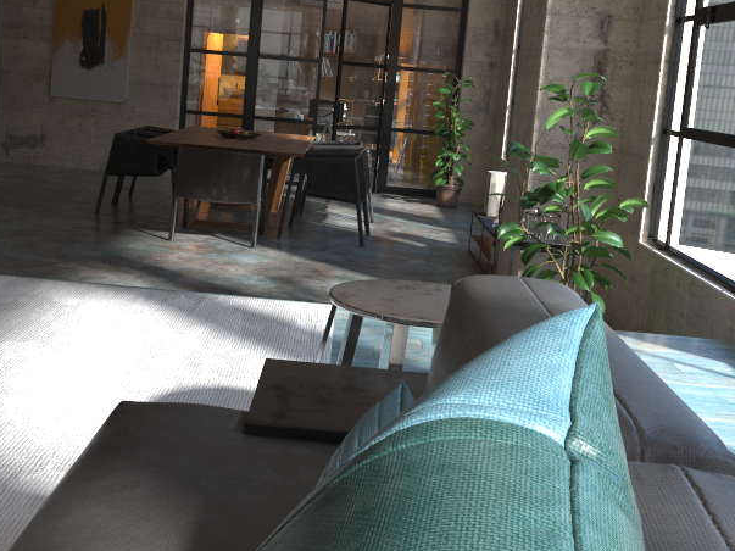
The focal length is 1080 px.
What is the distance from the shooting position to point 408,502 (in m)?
0.56

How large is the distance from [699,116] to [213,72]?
8.48 meters

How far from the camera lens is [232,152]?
8.53 m

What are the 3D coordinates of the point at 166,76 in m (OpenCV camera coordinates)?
(-2.43, -2.41, 12.86)

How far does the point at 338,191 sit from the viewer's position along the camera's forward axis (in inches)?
357

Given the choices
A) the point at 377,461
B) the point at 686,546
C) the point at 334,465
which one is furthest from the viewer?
the point at 334,465

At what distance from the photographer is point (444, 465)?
1.95 feet

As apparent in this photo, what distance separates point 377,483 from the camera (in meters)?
0.60

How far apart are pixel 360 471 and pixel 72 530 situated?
2.87 ft

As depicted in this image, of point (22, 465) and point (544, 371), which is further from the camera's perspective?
point (22, 465)

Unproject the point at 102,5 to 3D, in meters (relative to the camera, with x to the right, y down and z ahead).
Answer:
(-3.17, -3.24, 12.66)

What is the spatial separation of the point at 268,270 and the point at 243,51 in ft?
19.8

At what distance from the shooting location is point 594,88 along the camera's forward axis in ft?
18.6

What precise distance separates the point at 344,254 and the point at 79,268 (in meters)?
2.33

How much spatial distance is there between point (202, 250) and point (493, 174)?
2524 millimetres

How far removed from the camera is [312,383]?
6.87ft

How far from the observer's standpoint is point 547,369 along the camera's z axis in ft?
2.34

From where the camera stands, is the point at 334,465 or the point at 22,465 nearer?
the point at 334,465

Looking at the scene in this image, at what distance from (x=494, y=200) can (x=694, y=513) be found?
8323mm

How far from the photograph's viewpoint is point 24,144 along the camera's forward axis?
42.6 feet

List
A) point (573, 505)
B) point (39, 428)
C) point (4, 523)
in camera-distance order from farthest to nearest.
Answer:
point (39, 428) > point (4, 523) > point (573, 505)

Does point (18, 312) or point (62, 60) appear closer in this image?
point (18, 312)

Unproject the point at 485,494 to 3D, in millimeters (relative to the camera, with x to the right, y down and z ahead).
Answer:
(59, 109, 552)
